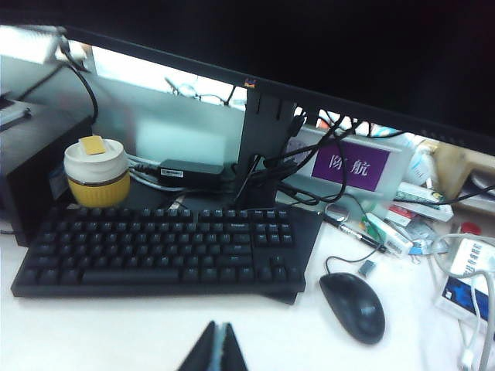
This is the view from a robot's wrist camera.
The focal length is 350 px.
What's the remaining forward stroke to the keyboard @ (110,251), in inches? Roughly 11.8 in
How far the fingers are from the black mouse @ (354,303), in inches? Roughly 16.0 in
What lateral correction lines the TCP up with the keyboard @ (110,251), in inches? 7.2 in to the left
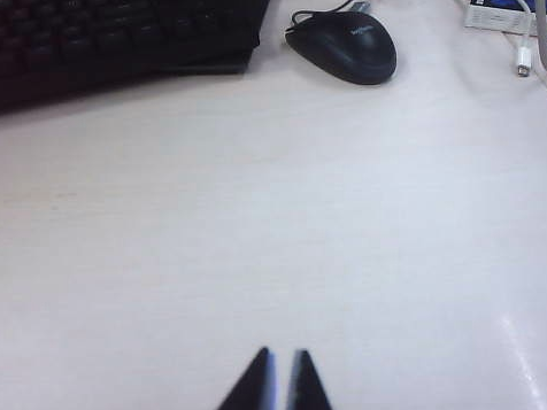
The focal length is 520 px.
What's the remaining forward stroke to the black keyboard @ (51,33), in inches? Roughly 12.1 in
How far the fingers are from the black mouse @ (349,45), in inches? Roughly 13.0 in
What lateral correction lines the TCP up with the black keyboard @ (51,33), in inches? 7.9 in to the left
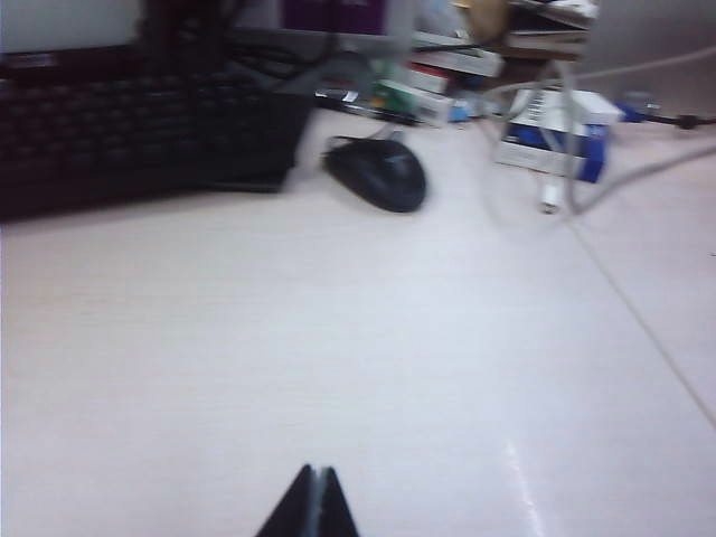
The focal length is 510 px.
What's the remaining forward stroke to the black keyboard @ (81,144), in inches? Roughly 12.0 in
How far the fingers are from the black mouse @ (382,170), in inches? Roughly 13.1 in
What lateral correction lines the TCP up with the black keyboard @ (81,144), in inches? 8.0 in to the left
